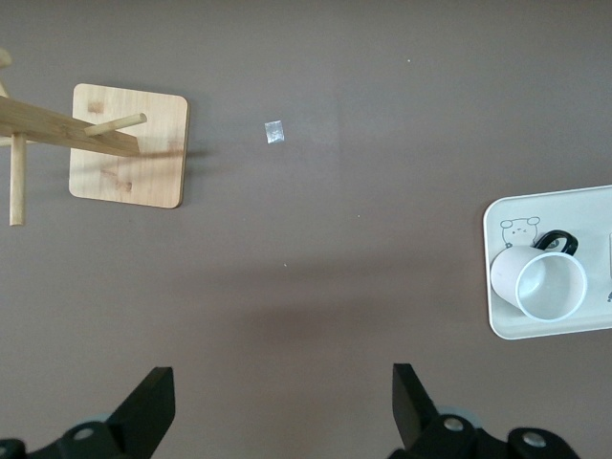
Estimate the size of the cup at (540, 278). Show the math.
Actual span ≈ 10.6 cm
Edge pixels: (528, 246), (557, 321)
Span in pixels = √((557 - 528)² + (321 - 246)²) = 80 px
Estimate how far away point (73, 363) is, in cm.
57.4
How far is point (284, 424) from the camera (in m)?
0.588
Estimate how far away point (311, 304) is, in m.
0.565
